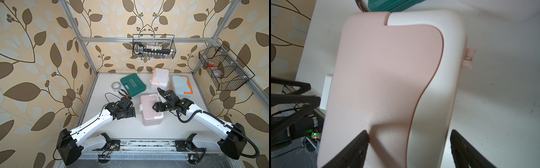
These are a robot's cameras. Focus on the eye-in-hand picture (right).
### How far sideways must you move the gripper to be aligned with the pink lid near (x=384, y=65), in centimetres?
Should be 2.4 cm to the left.

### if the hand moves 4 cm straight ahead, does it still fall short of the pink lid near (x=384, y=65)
No

